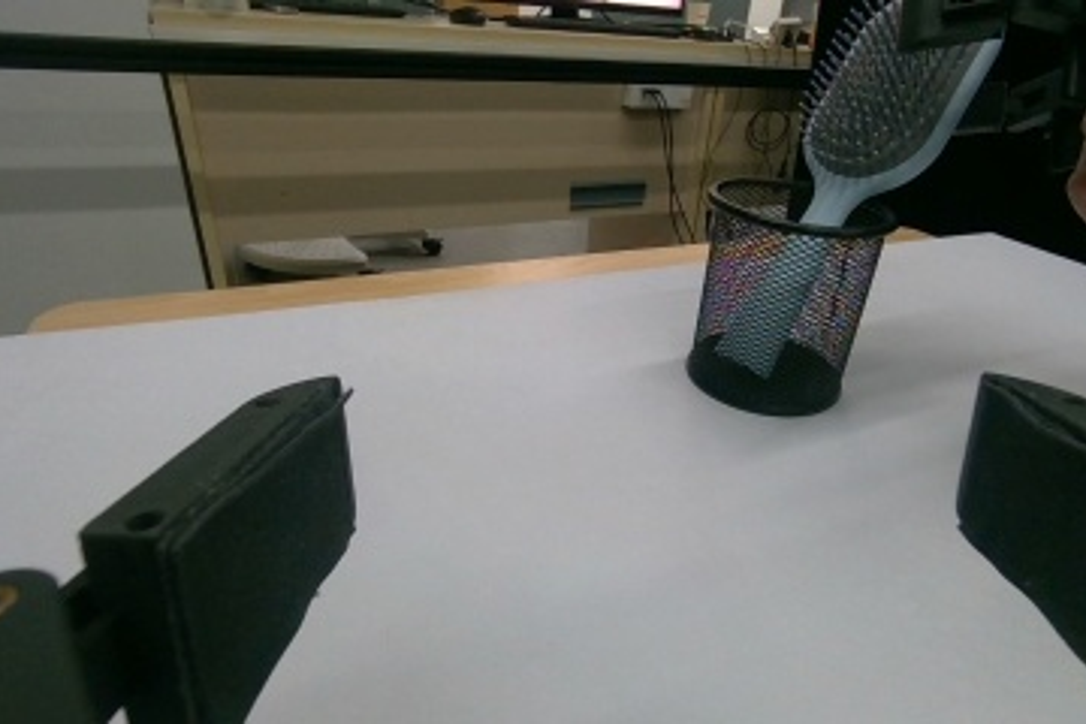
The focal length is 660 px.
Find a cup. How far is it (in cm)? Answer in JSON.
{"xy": [788, 266], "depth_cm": 29.1}
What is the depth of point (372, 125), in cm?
132.8
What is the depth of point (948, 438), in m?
0.321
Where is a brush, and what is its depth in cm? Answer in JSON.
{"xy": [885, 98], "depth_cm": 31.8}
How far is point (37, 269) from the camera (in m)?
1.149
